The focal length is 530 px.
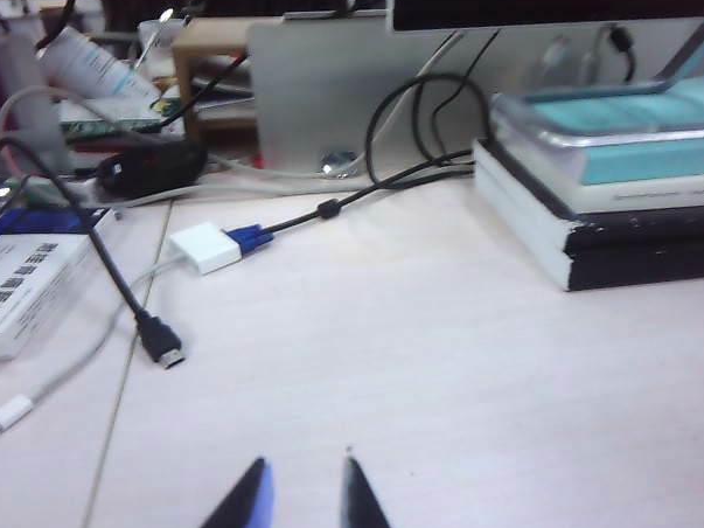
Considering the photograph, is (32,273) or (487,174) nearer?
(32,273)

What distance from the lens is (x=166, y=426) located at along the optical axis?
1.003 ft

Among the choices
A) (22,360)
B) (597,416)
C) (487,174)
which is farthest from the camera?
(487,174)

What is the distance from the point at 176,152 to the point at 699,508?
52.4cm

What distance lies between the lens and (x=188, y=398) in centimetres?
32.3

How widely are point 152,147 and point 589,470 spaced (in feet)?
1.634

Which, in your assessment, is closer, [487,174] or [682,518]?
[682,518]

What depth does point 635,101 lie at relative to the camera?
0.497m

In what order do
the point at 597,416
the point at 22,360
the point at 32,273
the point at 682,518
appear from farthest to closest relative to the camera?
the point at 32,273 → the point at 22,360 → the point at 597,416 → the point at 682,518

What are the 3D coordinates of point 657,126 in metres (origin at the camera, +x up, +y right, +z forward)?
(0.111, 0.247, 0.428)

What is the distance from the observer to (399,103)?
550mm

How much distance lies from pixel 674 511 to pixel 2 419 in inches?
14.12

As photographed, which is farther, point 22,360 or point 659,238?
point 659,238

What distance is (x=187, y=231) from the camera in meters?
0.471

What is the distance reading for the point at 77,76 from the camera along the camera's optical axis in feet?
1.940

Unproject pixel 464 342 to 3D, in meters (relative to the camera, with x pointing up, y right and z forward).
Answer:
(-0.054, 0.077, 0.362)

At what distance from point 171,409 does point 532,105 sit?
0.402 metres

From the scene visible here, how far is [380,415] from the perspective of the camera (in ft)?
1.015

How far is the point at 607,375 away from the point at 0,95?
0.554m

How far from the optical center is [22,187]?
0.496 meters

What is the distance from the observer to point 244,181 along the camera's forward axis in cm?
59.1

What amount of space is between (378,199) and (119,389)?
1.044ft

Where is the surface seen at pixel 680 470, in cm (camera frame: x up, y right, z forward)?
(-10.7, 17.0, 27.4)
